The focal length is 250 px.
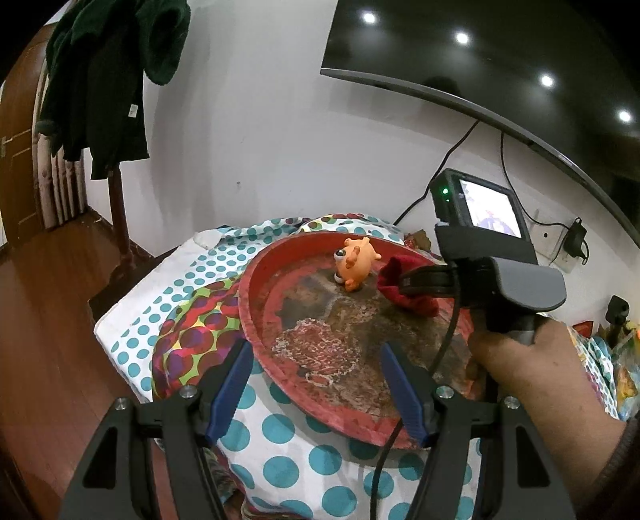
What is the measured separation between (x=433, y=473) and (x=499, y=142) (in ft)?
1.842

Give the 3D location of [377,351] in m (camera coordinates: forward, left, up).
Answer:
(0.247, -0.066, -0.080)

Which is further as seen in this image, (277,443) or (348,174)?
(348,174)

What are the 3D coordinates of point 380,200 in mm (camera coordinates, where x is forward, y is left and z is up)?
(524, -146, 172)

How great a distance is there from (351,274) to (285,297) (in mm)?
88

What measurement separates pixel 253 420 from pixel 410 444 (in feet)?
0.381

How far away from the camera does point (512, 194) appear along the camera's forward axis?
0.161 metres

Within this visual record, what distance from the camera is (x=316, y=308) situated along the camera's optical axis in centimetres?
28.5

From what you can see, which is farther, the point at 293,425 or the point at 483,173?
the point at 483,173

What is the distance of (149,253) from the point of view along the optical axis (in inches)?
44.53

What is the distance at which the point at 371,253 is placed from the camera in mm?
341

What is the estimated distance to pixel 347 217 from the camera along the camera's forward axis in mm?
486

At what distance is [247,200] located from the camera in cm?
68.6

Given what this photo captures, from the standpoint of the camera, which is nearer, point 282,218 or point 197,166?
point 282,218

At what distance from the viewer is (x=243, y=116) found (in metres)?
0.563

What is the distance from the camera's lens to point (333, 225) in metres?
0.463

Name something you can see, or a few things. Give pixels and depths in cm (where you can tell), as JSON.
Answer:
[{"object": "large round red tray", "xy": [256, 312]}, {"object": "coat stand", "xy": [119, 212], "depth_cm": 69.7}, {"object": "orange toy animal", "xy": [354, 264], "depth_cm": 30.3}, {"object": "red knitted sock", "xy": [404, 294]}]

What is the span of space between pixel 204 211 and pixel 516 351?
89.8cm
